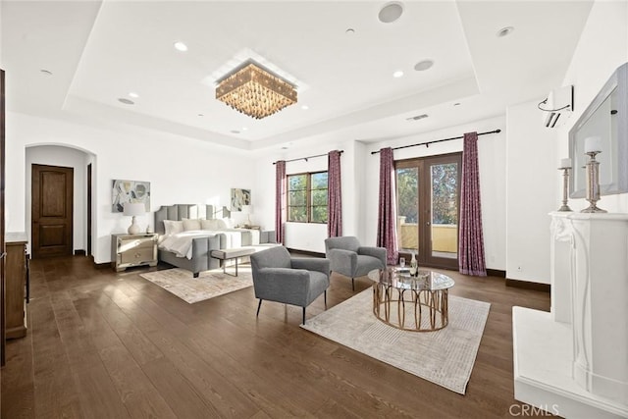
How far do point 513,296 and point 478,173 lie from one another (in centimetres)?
219

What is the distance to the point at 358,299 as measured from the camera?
348cm

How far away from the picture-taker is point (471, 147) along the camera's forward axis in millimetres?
4711

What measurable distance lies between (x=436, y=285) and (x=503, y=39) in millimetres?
2504

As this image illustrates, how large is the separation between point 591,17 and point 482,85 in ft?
4.10

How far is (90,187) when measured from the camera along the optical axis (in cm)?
597

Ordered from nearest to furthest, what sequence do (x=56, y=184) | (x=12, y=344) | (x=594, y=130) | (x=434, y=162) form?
1. (x=594, y=130)
2. (x=12, y=344)
3. (x=434, y=162)
4. (x=56, y=184)

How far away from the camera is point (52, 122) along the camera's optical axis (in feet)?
15.4

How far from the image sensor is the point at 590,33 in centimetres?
219

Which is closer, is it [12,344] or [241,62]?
[12,344]

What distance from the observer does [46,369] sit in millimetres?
2006

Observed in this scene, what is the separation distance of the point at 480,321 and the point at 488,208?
2.58m

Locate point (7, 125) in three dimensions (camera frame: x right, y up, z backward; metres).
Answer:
(-5.07, 1.40, -4.24)

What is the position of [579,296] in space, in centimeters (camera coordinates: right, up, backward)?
(163, -54, -157)

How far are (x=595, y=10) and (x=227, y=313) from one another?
14.7 ft

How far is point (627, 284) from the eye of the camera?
1.42 meters

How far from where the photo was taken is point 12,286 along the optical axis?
2492 mm

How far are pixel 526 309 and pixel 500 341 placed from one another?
689mm

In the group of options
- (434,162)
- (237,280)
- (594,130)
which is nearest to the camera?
(594,130)

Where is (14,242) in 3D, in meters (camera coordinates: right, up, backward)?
(-2.95, -0.33, -2.52)

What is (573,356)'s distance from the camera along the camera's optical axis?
1.71 m

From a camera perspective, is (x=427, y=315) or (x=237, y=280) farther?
(x=237, y=280)
